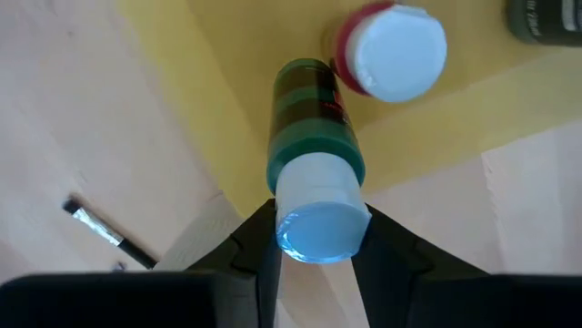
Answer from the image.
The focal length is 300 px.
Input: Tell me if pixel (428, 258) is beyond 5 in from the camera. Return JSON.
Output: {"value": false}
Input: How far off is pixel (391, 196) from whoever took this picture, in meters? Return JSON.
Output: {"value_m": 0.221}
